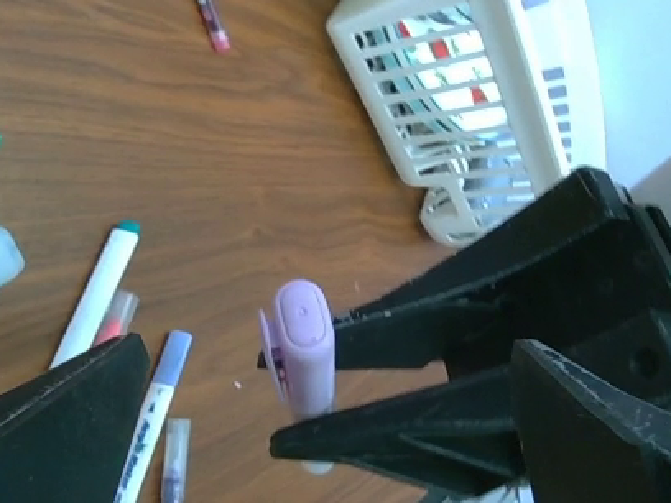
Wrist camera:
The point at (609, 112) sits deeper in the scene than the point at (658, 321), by 57.8cm.
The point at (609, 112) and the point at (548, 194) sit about 62.0cm from each other.
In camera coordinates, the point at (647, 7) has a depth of 71.7cm.
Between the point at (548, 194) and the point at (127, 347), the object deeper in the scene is the point at (548, 194).
